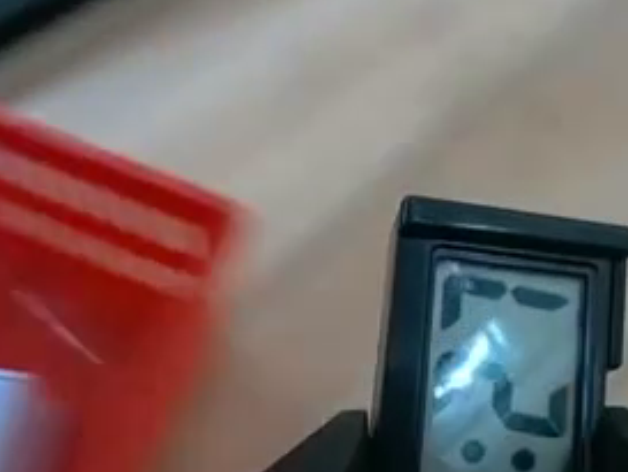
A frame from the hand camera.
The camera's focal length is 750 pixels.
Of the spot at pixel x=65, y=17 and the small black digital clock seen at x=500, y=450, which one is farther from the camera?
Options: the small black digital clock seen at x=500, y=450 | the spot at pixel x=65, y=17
the spot at pixel x=65, y=17
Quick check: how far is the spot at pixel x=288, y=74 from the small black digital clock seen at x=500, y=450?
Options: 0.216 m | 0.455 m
0.216 m
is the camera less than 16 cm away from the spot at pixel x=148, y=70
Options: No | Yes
No
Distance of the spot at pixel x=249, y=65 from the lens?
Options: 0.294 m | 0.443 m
0.294 m
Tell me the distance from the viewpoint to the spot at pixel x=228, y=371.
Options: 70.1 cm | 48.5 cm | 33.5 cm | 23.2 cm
23.2 cm
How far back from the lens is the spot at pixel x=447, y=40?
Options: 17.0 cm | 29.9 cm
29.9 cm
